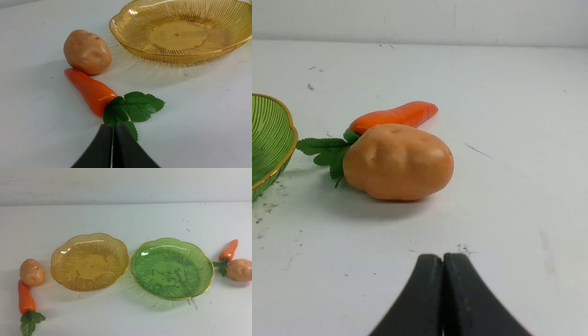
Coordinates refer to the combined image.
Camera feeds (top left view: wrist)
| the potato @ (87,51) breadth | 3.2 inches |
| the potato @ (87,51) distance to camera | 12.8 inches |
